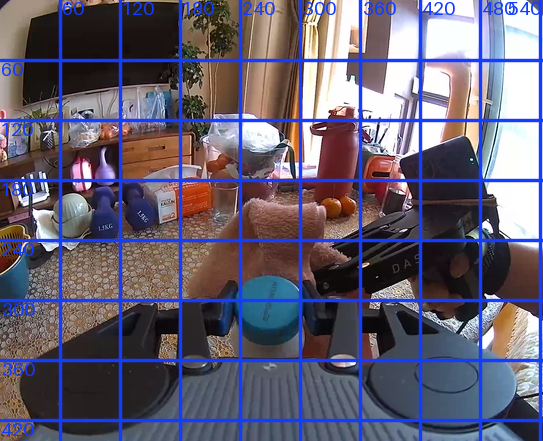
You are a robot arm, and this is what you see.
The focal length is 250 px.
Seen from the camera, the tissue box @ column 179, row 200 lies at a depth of 503 mm.
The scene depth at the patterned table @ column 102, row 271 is 347 mm.
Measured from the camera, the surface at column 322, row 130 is 585 mm away.
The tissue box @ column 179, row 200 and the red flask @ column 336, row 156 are 384 mm apart.
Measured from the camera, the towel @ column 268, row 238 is 157 mm away.
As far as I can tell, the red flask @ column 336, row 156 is 601 mm from the camera.
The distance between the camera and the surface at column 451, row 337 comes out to 59 mm.
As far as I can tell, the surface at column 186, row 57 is 1318 mm from the camera.
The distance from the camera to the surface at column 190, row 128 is 1668 mm.
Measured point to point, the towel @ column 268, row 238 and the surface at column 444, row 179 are 151 mm apart.
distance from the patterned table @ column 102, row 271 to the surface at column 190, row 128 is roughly 1559 mm
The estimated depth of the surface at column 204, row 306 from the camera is 103 mm.
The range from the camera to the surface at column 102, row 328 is 67 mm.
